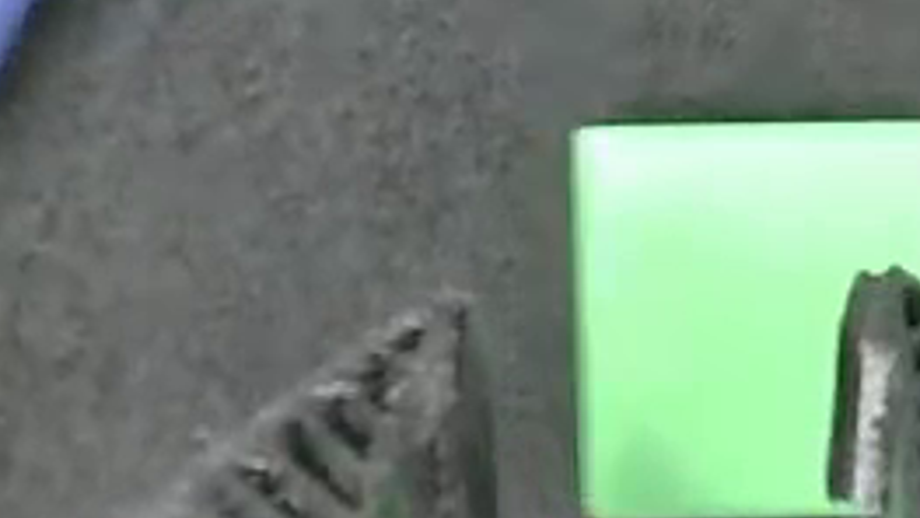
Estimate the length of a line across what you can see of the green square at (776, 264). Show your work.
Actual span ≈ 3.5 cm
Edge pixels: (776, 124), (776, 516)
Apparent span = 516 − 124 = 392 px
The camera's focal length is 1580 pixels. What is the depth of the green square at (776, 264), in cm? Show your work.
Distance from the camera = focal length × actual span / apparent span = 1580 × 3.5 / 392 = 14.1 cm
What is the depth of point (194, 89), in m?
0.15
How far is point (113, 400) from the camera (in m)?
0.15
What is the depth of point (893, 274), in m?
0.13
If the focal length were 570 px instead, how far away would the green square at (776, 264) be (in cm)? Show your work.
Distance from the camera = focal length × actual span / apparent span = 570 × 3.5 / 392 = 5.1 cm
